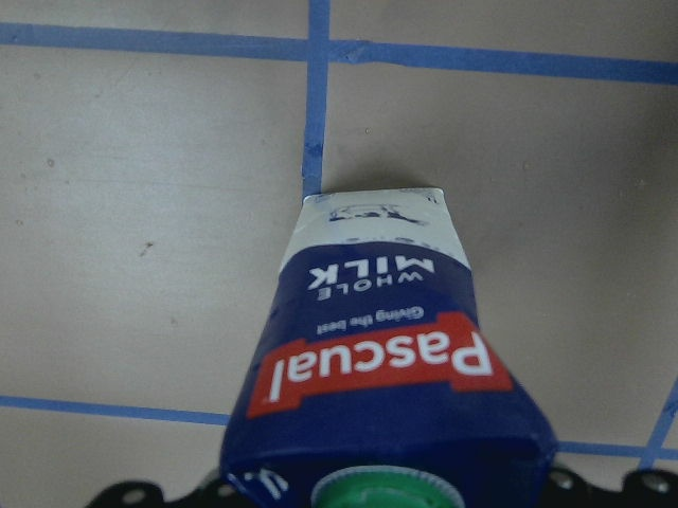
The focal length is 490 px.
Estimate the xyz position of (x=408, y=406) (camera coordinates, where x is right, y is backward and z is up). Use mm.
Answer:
(14, -109, -35)

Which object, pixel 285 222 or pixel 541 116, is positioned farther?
pixel 285 222

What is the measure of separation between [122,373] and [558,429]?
0.972 feet

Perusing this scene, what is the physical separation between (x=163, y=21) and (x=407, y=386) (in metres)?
0.212

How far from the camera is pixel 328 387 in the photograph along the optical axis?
117mm

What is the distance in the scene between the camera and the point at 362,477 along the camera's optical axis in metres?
0.102

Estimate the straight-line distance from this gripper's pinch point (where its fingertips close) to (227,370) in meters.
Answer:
0.186

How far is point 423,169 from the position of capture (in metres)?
0.258

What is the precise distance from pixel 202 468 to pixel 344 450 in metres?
0.305

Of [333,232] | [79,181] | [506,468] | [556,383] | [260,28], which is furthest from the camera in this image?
[556,383]

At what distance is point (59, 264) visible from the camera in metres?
0.294

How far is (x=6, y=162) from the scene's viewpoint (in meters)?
0.268

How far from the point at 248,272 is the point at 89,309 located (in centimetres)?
10.7

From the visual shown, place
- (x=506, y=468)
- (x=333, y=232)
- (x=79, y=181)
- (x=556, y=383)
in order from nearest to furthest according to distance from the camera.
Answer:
(x=506, y=468) → (x=333, y=232) → (x=79, y=181) → (x=556, y=383)

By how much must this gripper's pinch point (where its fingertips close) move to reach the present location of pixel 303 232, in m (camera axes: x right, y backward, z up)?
(-0.029, -0.050, 0.068)

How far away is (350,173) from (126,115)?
0.393 ft

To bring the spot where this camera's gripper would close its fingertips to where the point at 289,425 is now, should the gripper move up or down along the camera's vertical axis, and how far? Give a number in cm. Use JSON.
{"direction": "up", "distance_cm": 2.0}

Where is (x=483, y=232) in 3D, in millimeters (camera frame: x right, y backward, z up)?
(77, -272, 10)

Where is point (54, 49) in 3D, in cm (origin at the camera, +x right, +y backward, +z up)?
(-14.4, -24.1, 10.0)

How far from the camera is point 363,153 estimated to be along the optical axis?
256 millimetres

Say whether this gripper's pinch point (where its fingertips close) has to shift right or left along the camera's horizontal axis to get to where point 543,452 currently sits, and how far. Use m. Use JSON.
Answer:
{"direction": "right", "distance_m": 0.031}

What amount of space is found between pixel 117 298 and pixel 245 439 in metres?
0.227

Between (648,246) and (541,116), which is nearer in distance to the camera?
(541,116)

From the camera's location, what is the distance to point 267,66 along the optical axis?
0.240 m

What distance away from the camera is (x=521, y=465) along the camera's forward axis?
102mm

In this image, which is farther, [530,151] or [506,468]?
[530,151]

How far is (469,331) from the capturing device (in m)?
0.124
